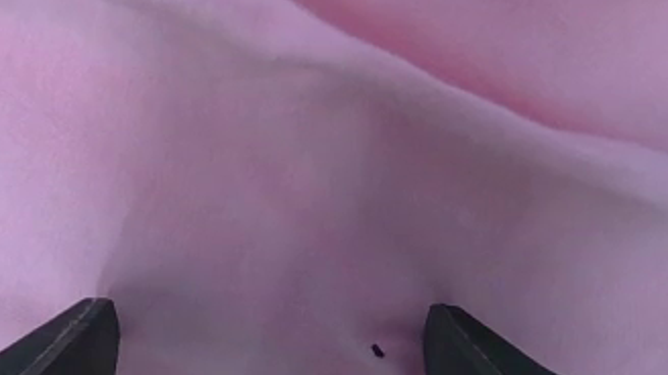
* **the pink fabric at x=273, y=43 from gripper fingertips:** 2 in
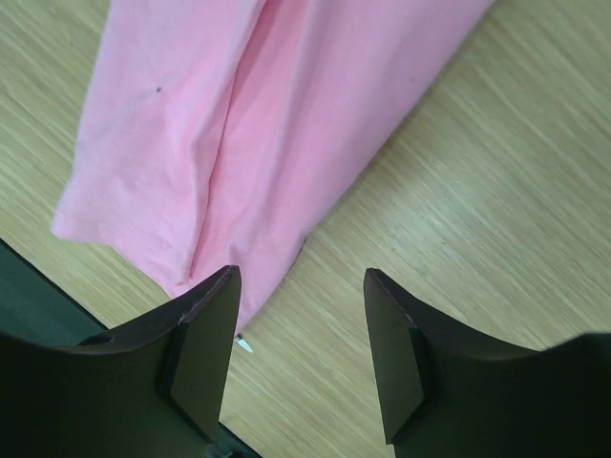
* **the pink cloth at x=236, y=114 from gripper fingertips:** 5 in
